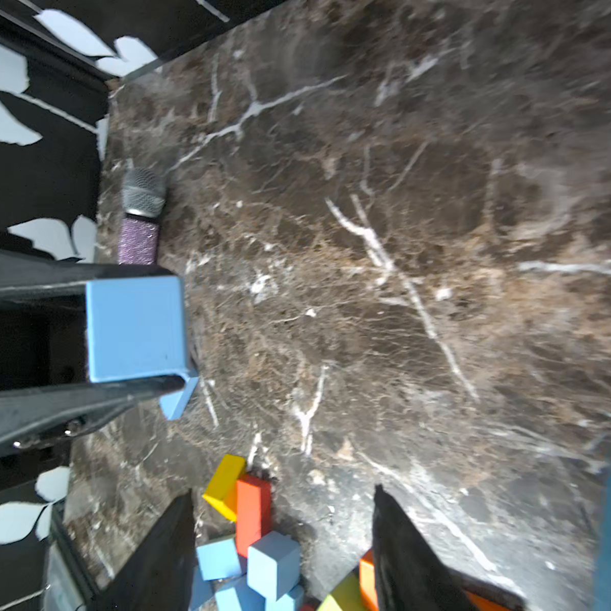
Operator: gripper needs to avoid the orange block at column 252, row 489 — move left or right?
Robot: right
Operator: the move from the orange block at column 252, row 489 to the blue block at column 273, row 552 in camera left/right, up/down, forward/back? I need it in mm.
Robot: right 18, down 33, back 28
